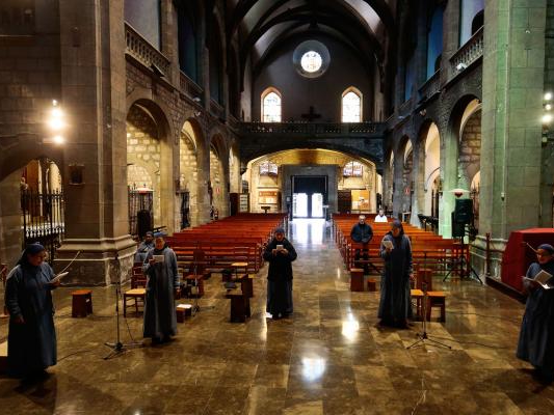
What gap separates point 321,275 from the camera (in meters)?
10.5

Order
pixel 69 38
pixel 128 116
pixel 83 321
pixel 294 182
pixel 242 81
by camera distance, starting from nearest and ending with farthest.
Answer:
pixel 83 321 → pixel 69 38 → pixel 128 116 → pixel 242 81 → pixel 294 182

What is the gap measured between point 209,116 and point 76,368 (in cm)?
1520

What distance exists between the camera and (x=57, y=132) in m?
9.47

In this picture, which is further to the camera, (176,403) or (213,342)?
(213,342)

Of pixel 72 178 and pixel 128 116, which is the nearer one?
pixel 72 178

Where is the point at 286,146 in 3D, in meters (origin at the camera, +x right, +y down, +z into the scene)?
(0.62, -3.94, 26.12)

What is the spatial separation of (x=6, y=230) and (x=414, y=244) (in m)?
10.5

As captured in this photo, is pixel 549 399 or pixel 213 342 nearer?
pixel 549 399

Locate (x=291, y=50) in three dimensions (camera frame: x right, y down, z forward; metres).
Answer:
(1.11, -11.82, 30.23)

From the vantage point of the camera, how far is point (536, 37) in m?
8.82

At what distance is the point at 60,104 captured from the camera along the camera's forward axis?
9.51m

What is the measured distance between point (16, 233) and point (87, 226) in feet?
8.06

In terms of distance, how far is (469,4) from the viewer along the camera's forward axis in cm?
1333

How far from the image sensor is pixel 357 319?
22.6 ft

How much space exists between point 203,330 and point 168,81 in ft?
32.3

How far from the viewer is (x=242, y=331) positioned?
6.31m

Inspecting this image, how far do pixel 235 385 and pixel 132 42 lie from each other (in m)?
10.1

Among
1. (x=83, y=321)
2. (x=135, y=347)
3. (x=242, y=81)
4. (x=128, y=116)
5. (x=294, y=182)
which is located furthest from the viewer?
(x=294, y=182)

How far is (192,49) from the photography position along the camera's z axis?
1812 centimetres

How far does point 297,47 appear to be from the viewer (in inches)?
1181

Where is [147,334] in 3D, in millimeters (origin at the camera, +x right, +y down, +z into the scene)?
(-1853, 1820, 5820)

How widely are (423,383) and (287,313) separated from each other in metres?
2.90
